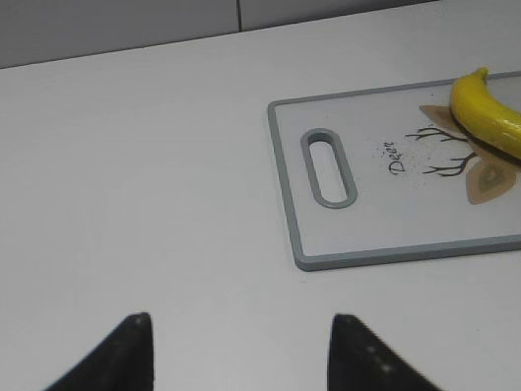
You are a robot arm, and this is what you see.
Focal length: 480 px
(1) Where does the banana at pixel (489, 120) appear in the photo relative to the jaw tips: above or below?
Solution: Above
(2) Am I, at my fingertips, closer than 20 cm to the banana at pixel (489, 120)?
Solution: No
